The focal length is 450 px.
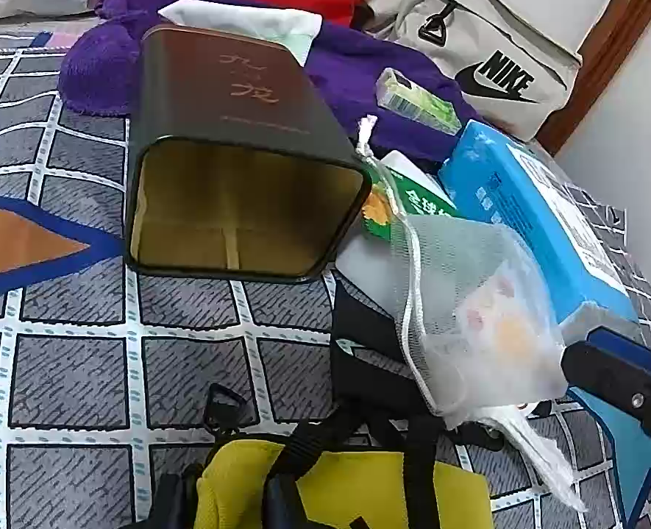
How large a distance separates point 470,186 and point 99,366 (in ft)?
0.86

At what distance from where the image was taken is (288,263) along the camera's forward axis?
0.18 metres

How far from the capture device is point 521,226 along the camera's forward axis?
255mm

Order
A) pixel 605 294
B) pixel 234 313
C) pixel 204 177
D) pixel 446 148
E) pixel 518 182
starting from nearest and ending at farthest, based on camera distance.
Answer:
pixel 204 177, pixel 234 313, pixel 605 294, pixel 518 182, pixel 446 148

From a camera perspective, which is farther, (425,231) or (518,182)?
(518,182)

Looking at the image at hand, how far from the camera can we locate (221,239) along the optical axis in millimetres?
164

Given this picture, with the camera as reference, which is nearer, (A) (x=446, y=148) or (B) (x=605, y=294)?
(B) (x=605, y=294)

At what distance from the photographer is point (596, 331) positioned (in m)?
0.21

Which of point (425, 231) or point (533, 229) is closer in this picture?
point (425, 231)

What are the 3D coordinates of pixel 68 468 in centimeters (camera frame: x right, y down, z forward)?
(-7.0, 5.5, 10.1)

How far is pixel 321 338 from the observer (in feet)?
0.59

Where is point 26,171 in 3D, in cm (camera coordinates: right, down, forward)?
(-12.6, -4.9, 16.6)

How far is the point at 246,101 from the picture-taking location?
15.6 centimetres

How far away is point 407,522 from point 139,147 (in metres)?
0.14

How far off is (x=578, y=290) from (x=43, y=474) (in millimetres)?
245

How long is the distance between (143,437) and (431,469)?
0.09 m

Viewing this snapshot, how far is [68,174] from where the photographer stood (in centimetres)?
17.5

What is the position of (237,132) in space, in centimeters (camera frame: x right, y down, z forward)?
(-2.6, -4.3, 13.9)

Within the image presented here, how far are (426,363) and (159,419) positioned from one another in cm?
10.1

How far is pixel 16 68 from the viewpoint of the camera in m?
0.23

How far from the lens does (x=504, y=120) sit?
57.1 cm

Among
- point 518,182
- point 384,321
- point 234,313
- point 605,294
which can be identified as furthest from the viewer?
point 518,182

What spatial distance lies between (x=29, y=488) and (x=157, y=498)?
0.04m
